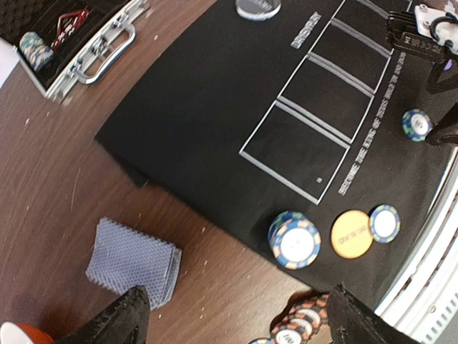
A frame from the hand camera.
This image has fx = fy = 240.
<question>from the fingertips, is the blue chip at [296, 241] under 9 inches away</question>
<answer>yes</answer>
